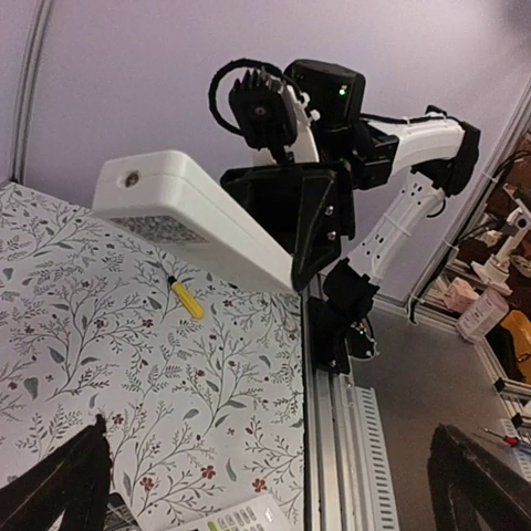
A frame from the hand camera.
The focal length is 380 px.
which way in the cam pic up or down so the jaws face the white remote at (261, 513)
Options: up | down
down
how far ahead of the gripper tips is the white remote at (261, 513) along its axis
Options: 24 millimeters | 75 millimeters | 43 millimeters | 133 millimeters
133 millimeters
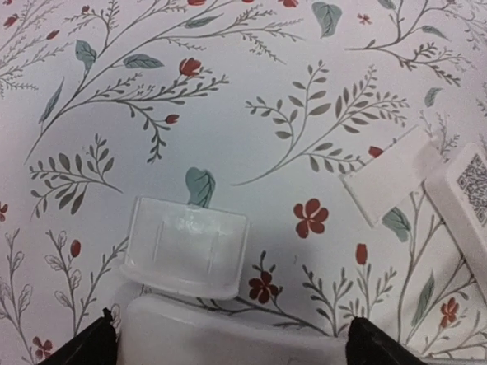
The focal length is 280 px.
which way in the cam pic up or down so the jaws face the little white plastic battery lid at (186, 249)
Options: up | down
up
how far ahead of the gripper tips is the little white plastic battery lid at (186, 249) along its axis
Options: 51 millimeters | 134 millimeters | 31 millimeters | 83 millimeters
31 millimeters
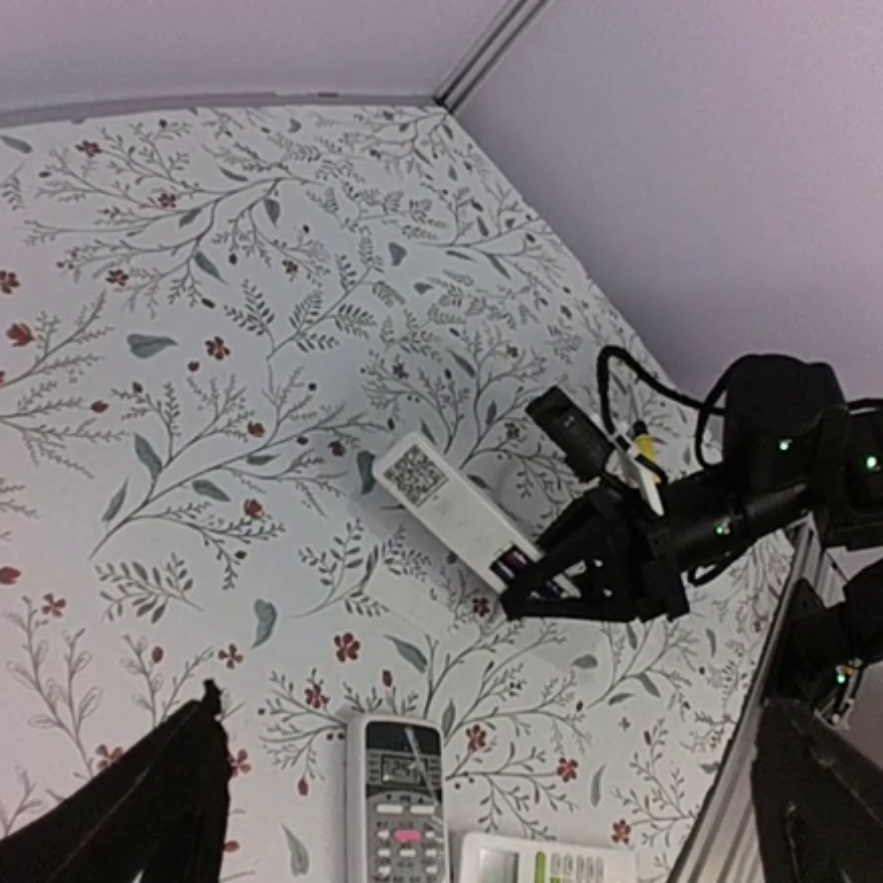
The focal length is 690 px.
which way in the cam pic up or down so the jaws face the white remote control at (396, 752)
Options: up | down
down
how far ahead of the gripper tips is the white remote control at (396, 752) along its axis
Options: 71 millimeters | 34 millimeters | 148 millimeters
148 millimeters
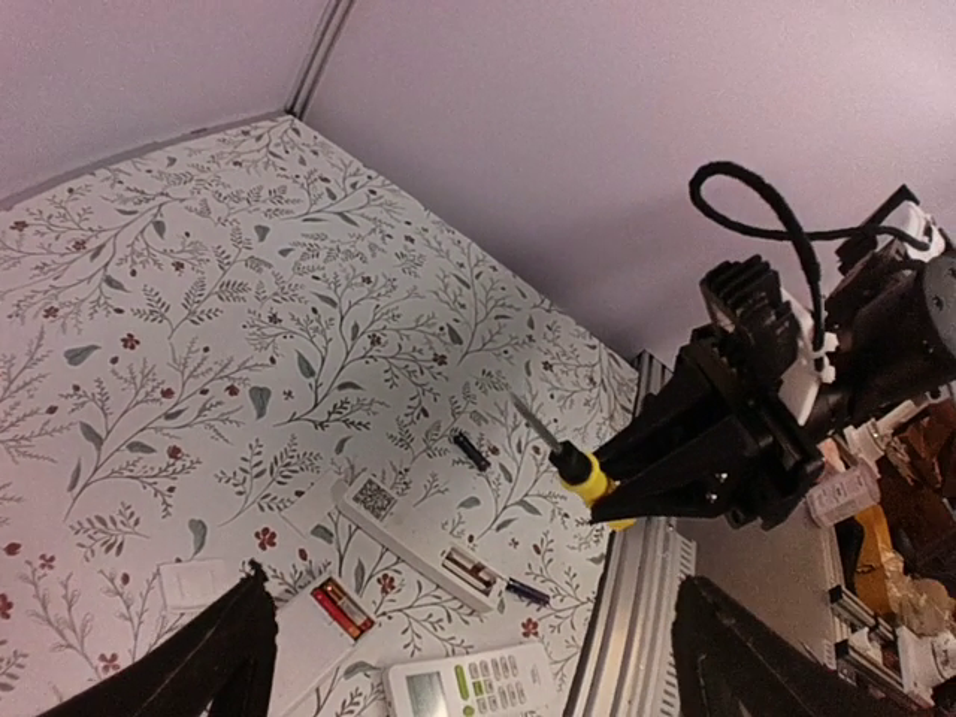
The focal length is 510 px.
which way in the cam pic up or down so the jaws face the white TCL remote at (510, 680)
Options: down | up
down
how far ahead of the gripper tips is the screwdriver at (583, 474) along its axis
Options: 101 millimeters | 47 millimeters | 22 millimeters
101 millimeters
